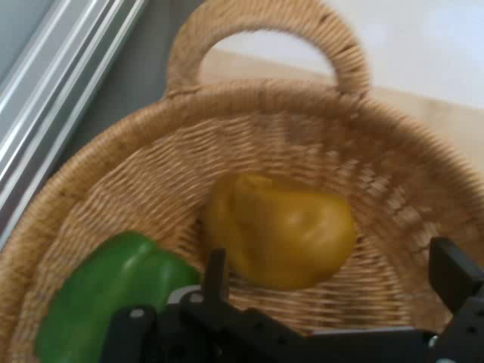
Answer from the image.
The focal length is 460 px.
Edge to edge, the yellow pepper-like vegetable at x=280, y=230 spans 6 centimeters.
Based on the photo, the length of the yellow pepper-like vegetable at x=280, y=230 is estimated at 9 centimeters.
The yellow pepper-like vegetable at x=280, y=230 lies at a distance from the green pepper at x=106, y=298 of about 9 centimeters.
